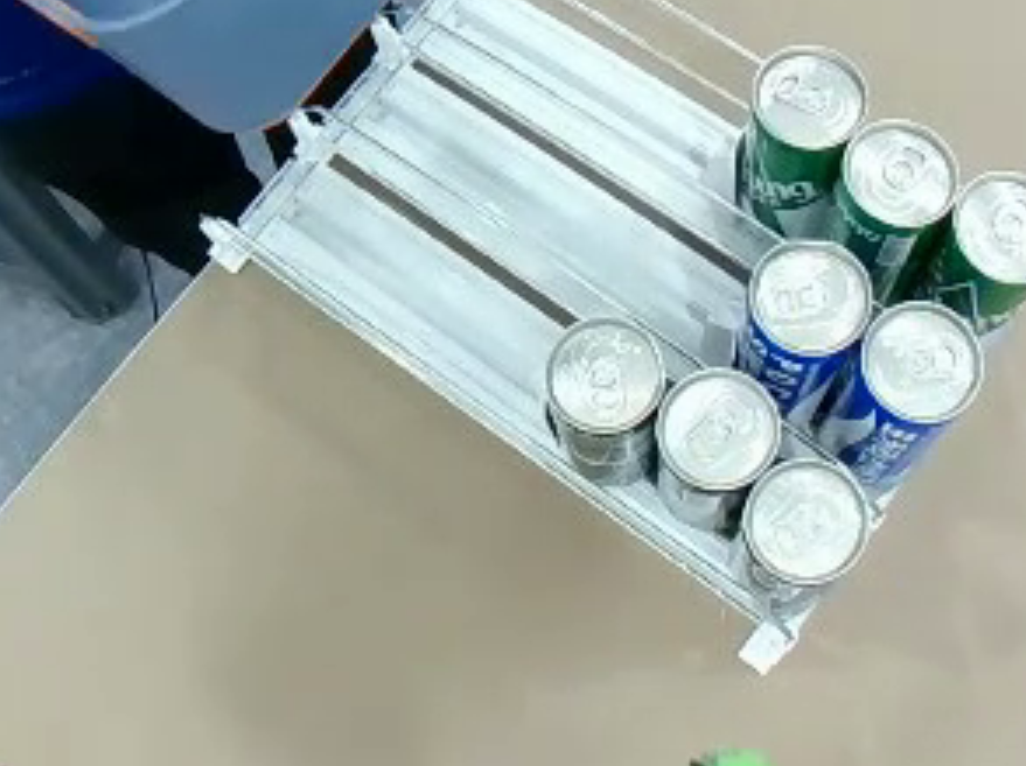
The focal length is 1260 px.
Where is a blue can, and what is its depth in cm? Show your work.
Position in the image: (807, 288)
Endpoints: (751, 296), (848, 352)
Size in the image = √((848 − 751)² + (352 − 296)²) = 112 px
Actual size ≈ 4.6 cm
Distance = focal length × actual size / size in the image = 1260 × 4.6 / 112 = 51.8 cm
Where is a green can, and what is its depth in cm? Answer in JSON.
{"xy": [814, 96], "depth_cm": 51.8}
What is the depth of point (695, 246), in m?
0.651
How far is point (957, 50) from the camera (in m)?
0.650
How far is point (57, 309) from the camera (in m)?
1.732
